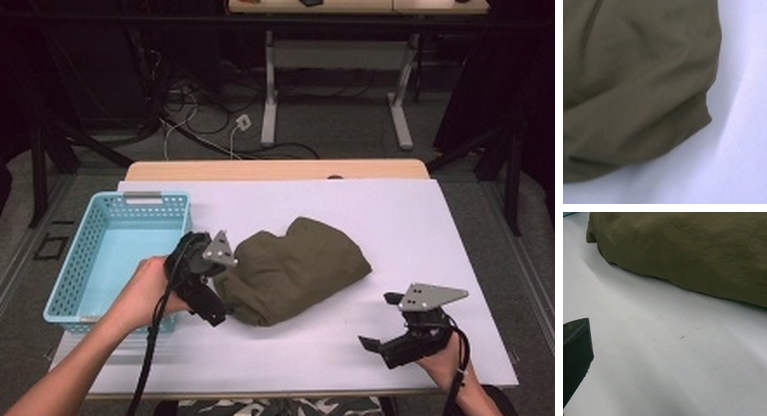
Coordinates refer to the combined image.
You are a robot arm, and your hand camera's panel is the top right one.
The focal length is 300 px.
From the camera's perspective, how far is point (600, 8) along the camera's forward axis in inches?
7.25

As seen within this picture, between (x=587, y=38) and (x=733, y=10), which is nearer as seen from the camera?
(x=587, y=38)

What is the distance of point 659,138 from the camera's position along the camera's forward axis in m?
0.184

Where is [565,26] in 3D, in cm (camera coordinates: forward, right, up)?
(17.8, -6.2, 4.7)

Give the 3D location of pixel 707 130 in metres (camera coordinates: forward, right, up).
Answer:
(0.227, 0.030, -0.021)

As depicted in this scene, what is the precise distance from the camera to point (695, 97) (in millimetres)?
190

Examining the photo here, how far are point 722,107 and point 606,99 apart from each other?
0.318ft

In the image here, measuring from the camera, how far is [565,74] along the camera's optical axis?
0.178 meters

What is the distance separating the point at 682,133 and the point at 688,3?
0.270ft

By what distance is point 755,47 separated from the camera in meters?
0.247

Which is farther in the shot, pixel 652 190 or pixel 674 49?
pixel 652 190

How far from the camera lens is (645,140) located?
17.9 centimetres

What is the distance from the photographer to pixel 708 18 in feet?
0.653

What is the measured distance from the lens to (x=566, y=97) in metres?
0.184

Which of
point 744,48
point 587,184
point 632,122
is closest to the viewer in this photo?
point 632,122

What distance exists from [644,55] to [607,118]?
4.7 cm

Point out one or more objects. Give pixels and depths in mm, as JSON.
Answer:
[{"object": "cloth", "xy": [592, 55], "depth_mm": 180}]

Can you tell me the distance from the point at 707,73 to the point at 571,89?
0.085 metres
